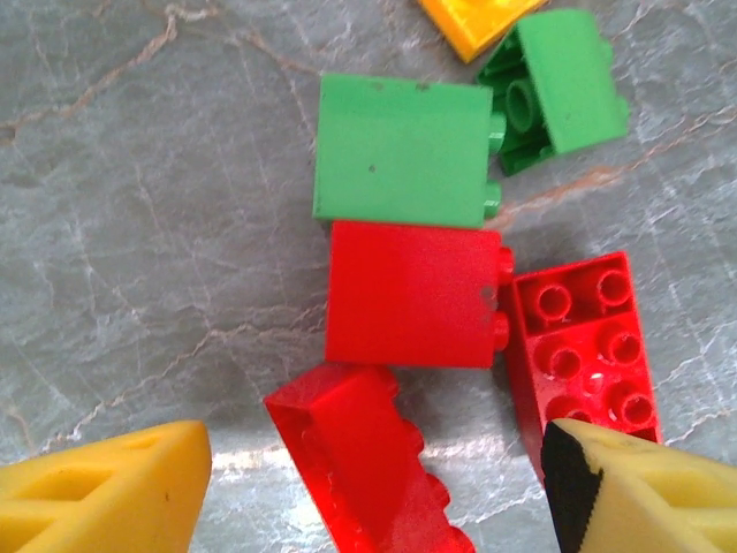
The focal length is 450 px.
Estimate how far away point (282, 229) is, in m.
0.13
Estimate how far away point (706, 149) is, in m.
0.14
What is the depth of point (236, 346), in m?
0.13
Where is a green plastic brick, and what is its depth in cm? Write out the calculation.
Pixel: (405, 146)
Edges: (316, 145), (488, 156)
Size in pixels = sqrt((488 - 316)^2 + (156 - 145)^2) = 172 px
True size: about 3.8 cm
Depth = focal length * true size / size in pixels = 450 * 3.8 / 172 = 9.9 cm
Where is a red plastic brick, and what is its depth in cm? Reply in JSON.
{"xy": [354, 449], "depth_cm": 10.5}
